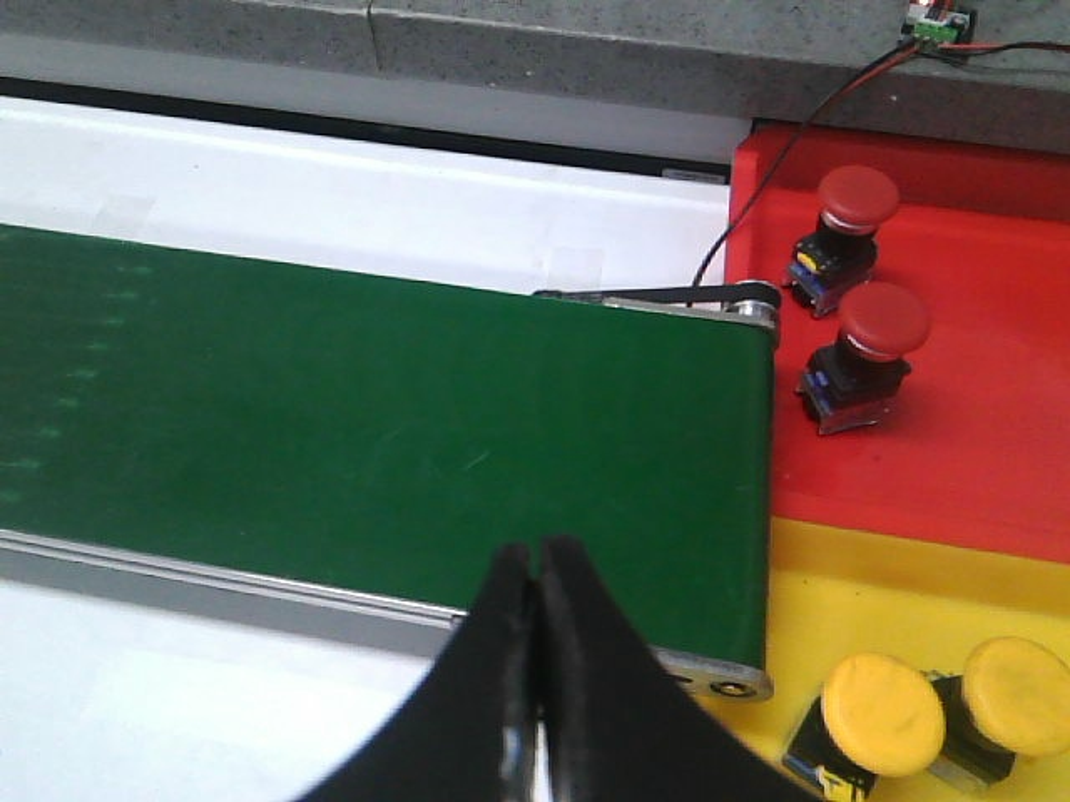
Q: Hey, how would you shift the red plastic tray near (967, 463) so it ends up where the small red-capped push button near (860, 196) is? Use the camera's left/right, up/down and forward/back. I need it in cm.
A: 5.2 to the left, 12.8 up and 0.2 back
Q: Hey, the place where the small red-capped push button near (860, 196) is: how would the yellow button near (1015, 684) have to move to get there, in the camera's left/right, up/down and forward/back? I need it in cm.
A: 0.1 to the left, 18.8 up and 12.6 forward
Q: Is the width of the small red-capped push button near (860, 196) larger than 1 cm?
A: yes
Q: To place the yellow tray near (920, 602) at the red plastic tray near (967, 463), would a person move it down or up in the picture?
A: up
